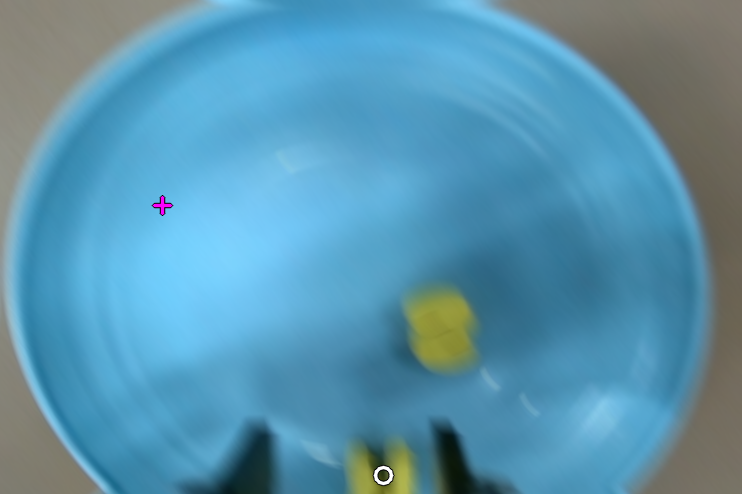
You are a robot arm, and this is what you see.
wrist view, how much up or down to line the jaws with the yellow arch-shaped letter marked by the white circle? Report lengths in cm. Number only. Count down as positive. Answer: +1.8
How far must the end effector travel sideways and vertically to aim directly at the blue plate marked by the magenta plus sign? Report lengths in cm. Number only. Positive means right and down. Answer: -5.5, -8.0
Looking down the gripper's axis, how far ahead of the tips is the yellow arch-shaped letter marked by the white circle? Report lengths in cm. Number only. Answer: 1.7
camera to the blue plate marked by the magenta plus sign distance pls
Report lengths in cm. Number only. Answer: 14.6
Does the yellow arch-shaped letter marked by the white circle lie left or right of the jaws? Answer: right
